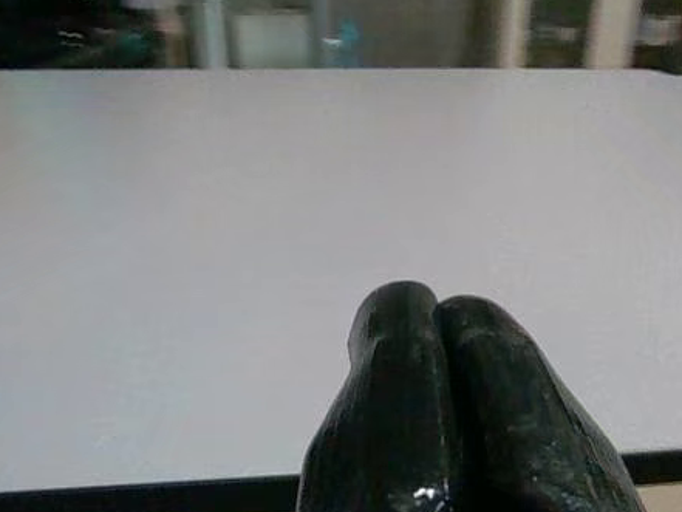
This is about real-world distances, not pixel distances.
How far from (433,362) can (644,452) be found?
0.524ft

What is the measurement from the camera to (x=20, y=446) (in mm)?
202

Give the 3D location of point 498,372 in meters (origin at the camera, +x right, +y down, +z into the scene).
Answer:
(0.018, 0.013, 0.069)

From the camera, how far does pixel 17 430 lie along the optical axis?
209 mm

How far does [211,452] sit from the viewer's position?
0.196 metres

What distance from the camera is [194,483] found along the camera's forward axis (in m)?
0.184

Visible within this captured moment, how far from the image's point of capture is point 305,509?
0.060m

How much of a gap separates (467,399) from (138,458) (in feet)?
0.508

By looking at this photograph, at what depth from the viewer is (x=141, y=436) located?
0.667 feet

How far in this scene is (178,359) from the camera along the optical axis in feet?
0.790

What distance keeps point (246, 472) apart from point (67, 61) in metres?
1.139

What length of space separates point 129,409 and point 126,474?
0.102 ft

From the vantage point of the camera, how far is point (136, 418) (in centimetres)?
21.2

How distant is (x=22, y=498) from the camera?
0.601 feet

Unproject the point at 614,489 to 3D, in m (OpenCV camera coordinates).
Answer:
(0.026, 0.022, 0.057)

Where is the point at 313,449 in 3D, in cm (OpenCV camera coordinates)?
(-0.3, 2.0, 6.4)
